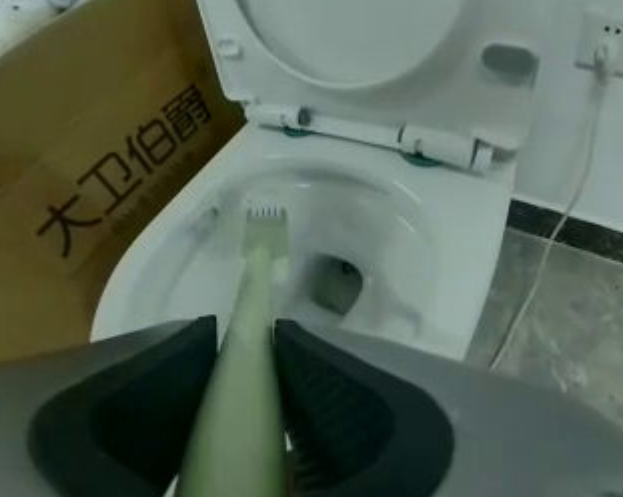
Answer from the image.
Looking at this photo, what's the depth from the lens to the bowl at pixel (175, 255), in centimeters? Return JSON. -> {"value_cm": 35.2}
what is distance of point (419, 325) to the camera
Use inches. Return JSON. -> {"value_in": 9.5}
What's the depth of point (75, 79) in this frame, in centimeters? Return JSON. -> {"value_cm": 25.5}
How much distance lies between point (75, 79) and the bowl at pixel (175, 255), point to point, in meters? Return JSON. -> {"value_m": 0.257}
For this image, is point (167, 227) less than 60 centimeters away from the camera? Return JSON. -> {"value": true}
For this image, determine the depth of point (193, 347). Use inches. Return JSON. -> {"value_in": 3.6}
